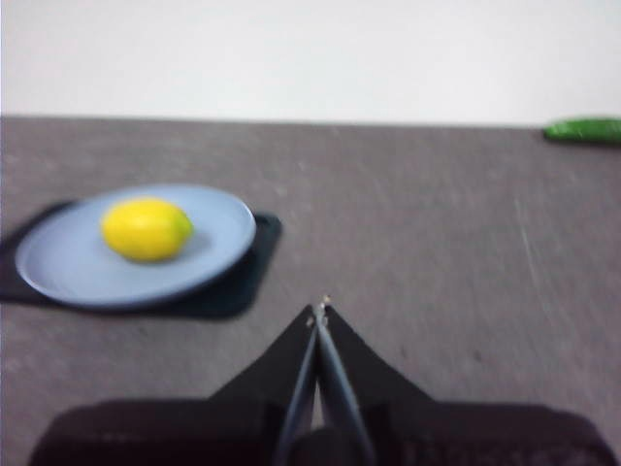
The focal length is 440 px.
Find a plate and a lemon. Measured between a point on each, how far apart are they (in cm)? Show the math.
Plate: pixel (217, 244), depth ~ 41.8 cm
Lemon: pixel (147, 229), depth ~ 36.5 cm
Difference across the image ~ 4.8 cm
Depth difference = 41.8 - 36.5 = 5.3 cm
Total distance = sqrt(difference across the image**2 + depth difference**2) = sqrt(4.8**2 + 5.3**2) = 7.2 cm
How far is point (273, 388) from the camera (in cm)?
8.3
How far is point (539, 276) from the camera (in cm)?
39.1
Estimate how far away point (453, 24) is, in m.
0.67
